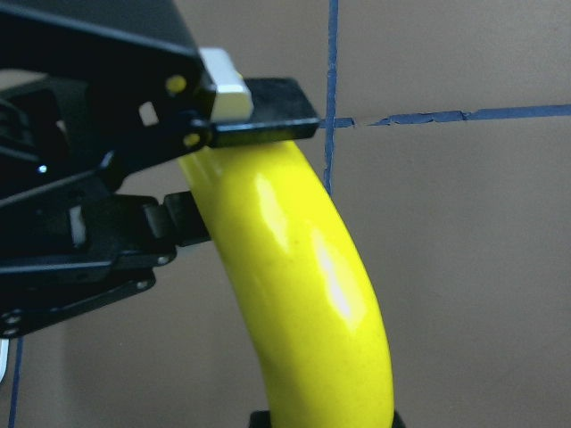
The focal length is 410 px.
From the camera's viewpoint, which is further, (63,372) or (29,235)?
(63,372)

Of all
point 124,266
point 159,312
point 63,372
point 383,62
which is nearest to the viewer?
point 124,266

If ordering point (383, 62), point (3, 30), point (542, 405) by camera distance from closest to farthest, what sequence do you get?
point (3, 30) < point (542, 405) < point (383, 62)

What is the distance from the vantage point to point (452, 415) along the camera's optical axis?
1.176 ft

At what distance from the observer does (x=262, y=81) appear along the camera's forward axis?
0.14m

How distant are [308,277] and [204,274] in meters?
0.35

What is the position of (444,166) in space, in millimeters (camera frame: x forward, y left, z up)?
(382, -146, 43)

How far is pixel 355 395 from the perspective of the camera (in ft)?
0.38

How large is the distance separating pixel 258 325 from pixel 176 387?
1.248 ft

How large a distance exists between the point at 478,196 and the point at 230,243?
1.014ft

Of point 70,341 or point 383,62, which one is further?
point 70,341

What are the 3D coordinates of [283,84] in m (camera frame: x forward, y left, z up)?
(0.143, 0.001, 0.044)

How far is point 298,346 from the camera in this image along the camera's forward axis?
11.6 cm

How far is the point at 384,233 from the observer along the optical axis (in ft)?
1.29

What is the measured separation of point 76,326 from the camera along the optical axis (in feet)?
1.66

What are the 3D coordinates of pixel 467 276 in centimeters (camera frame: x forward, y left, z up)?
(36.6, -16.1, -5.7)

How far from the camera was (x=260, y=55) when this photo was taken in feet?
1.50

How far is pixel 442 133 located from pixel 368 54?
11.1cm

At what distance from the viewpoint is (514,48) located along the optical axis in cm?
37.2

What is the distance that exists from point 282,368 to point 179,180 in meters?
0.39

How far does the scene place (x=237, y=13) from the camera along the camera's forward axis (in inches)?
18.66

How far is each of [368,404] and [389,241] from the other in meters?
0.29

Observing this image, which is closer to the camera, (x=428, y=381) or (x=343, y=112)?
(x=428, y=381)
